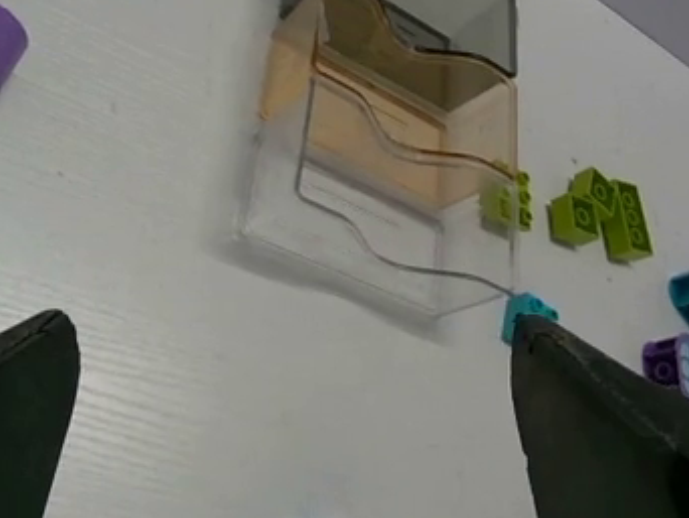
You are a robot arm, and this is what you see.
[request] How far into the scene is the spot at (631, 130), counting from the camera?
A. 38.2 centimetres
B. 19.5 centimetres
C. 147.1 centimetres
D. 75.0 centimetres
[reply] D.
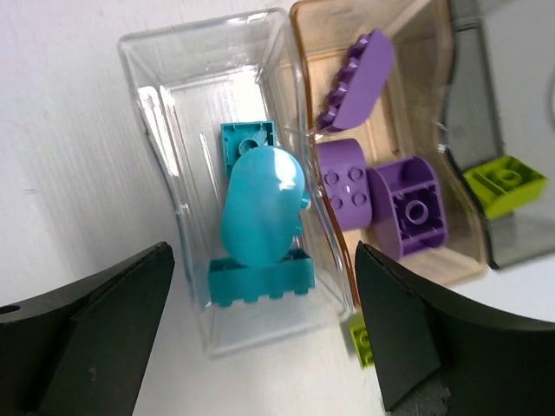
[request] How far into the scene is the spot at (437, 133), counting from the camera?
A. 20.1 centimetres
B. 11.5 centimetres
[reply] A.
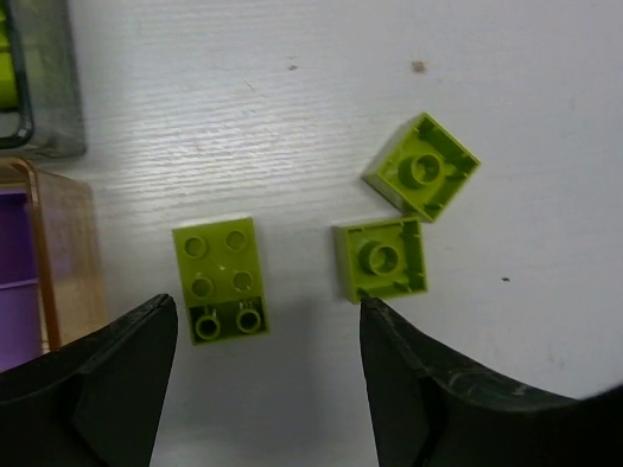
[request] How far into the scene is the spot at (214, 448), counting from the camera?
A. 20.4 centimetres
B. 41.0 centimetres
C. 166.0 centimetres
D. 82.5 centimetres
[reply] A.
